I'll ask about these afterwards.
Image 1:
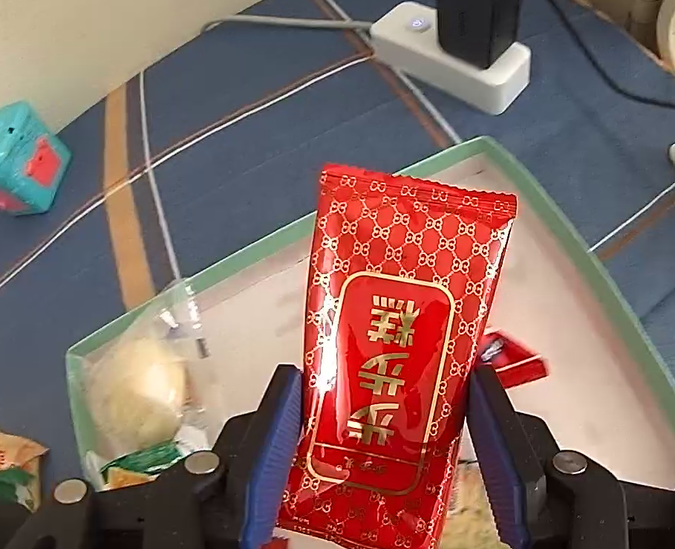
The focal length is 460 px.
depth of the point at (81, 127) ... 16.0 inches.
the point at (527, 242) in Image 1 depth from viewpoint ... 9.3 inches.
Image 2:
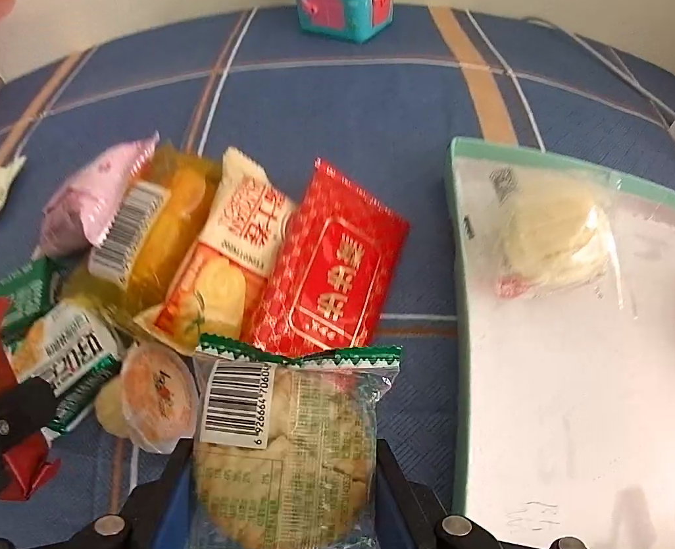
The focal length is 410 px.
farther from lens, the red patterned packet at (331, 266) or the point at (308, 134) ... The point at (308, 134).
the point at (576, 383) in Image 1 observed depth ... 7.9 inches.
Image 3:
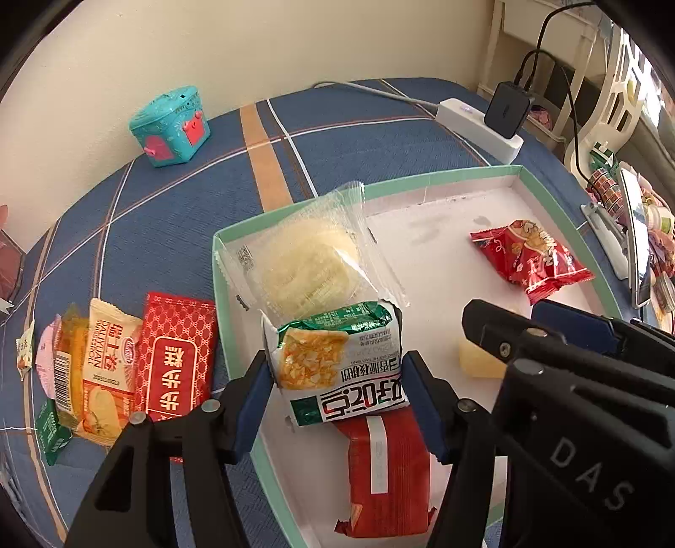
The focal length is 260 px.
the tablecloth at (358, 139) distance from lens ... 9.5 inches.
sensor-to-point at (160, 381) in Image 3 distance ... 5.1 inches.
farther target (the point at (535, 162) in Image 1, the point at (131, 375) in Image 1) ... The point at (535, 162) in Image 1.
